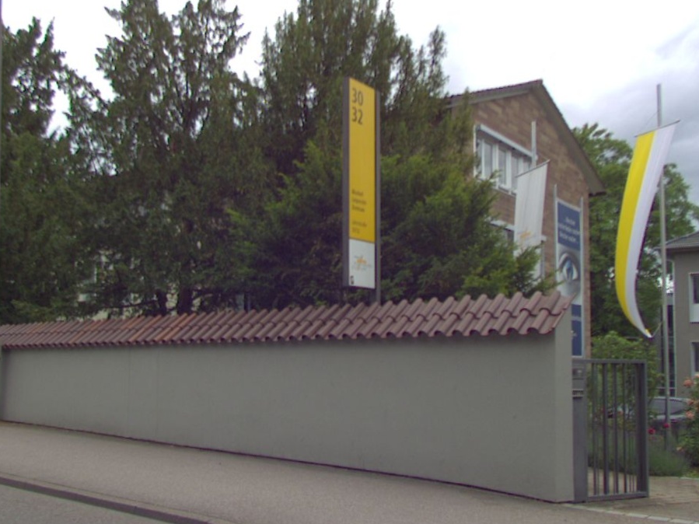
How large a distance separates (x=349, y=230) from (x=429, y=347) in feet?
6.15

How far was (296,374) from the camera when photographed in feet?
33.1

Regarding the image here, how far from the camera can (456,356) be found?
28.7ft

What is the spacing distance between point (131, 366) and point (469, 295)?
590 centimetres

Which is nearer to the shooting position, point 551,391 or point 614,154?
point 551,391

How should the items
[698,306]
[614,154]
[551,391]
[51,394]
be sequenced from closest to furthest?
[551,391] < [51,394] < [698,306] < [614,154]

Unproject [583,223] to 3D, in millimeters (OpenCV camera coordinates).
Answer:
(9355, -1456, 32418)

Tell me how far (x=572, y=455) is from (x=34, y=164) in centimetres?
1729

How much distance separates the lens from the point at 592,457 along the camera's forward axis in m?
8.64

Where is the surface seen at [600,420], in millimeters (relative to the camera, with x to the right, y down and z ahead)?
(2778, 1714, 8788)

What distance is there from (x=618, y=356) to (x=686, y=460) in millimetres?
3748

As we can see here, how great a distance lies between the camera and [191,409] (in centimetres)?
1125

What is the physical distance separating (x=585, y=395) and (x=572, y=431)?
54 centimetres

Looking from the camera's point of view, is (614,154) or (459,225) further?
(614,154)

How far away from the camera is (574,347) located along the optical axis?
8438 millimetres

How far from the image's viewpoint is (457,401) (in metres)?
8.67

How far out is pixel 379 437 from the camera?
30.2 feet

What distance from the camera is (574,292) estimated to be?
8496 millimetres

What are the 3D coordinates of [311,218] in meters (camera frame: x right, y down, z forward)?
(-0.58, -0.63, 11.60)

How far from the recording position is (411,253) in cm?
1075

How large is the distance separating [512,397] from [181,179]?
31.3 ft

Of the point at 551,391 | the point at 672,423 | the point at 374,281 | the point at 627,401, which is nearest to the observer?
the point at 551,391

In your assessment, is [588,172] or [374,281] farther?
[588,172]
